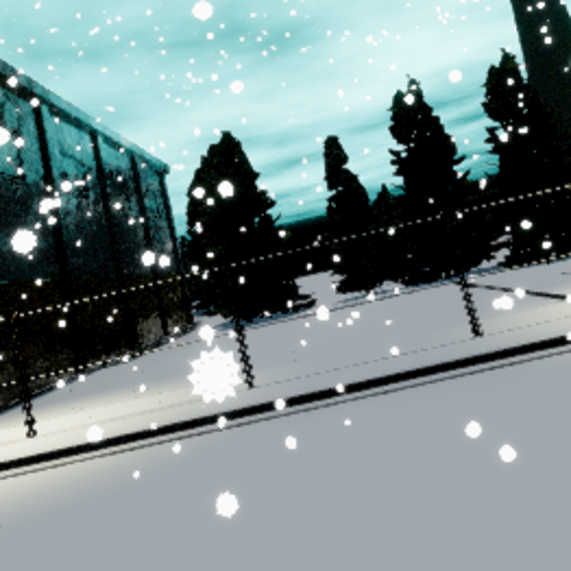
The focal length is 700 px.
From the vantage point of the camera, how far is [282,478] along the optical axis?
34.5 ft

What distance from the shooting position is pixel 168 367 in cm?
3063

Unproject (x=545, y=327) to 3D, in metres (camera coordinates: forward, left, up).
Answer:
(16.47, -5.82, -0.75)

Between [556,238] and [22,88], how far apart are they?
30.7 meters

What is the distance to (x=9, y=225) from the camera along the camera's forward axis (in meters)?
32.8

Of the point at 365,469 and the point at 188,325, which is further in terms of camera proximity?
the point at 188,325

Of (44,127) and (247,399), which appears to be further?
(44,127)

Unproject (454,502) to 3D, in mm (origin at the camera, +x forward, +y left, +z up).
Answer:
(8116, -1760, -2157)

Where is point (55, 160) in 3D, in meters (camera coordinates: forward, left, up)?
(38.89, 13.24, 7.36)

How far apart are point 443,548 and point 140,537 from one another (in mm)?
4092

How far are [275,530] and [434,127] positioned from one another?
41.6 m

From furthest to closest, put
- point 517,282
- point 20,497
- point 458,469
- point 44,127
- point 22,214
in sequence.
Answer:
1. point 44,127
2. point 22,214
3. point 517,282
4. point 20,497
5. point 458,469

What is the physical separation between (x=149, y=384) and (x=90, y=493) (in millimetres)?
13423

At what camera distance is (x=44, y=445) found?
16.5 meters

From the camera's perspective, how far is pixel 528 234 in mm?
41479

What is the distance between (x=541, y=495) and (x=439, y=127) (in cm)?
4129

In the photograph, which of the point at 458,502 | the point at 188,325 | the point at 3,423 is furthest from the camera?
the point at 188,325

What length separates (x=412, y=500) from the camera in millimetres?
8469

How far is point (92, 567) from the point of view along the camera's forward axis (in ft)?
28.7

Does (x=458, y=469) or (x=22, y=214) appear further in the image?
(x=22, y=214)

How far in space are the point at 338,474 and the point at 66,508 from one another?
4.49m

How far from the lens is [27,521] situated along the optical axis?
11462 mm

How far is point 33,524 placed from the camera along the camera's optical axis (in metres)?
11.3
